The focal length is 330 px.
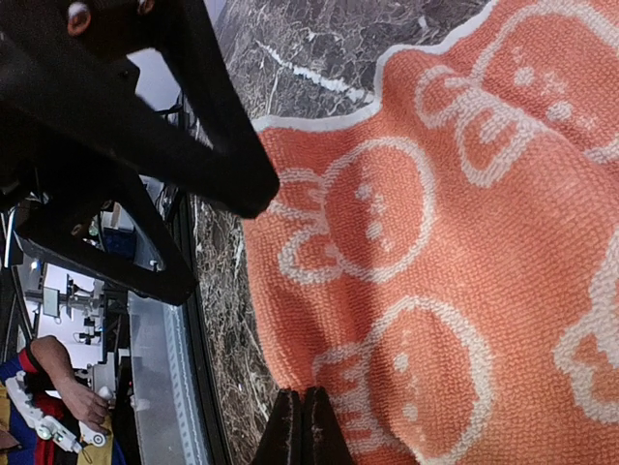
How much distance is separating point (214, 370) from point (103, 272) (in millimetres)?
160

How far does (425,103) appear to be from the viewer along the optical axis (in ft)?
0.289

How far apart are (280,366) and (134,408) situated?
68.9 cm

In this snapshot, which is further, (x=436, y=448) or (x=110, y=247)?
(x=110, y=247)

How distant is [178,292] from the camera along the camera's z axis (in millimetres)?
118

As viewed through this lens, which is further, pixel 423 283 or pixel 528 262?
pixel 423 283

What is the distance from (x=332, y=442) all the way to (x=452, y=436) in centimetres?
3.1

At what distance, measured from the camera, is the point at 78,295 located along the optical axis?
2799mm

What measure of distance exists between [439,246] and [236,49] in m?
0.325

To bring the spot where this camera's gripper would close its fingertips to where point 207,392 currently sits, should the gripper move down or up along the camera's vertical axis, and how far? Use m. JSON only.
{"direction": "down", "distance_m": 0.079}

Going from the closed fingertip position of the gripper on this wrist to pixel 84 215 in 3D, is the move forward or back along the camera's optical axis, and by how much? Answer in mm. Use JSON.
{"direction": "forward", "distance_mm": 20}

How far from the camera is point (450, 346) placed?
0.247 ft

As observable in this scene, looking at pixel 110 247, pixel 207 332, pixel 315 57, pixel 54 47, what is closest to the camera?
pixel 54 47

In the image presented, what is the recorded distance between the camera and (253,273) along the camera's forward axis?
10.5 centimetres

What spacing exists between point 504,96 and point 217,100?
0.256 ft

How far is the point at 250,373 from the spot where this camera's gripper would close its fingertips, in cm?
10.6

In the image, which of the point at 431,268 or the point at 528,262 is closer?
the point at 528,262

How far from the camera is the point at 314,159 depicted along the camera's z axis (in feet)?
0.380

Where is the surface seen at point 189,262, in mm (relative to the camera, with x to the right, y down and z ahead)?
(-114, 29, 325)

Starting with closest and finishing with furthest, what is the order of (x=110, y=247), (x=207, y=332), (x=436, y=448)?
(x=436, y=448)
(x=207, y=332)
(x=110, y=247)

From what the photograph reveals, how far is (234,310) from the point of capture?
0.716ft

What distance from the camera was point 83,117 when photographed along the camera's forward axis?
54 millimetres

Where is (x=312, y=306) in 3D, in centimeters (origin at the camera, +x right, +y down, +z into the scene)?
(0.4, 2.2, 9.9)

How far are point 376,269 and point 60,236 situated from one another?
0.114m

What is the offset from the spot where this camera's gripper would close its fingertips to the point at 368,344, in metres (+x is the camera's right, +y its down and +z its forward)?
(0.021, -0.017, 0.004)

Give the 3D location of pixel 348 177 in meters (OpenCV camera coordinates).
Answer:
(0.017, -0.020, 0.115)

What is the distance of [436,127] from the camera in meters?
0.085
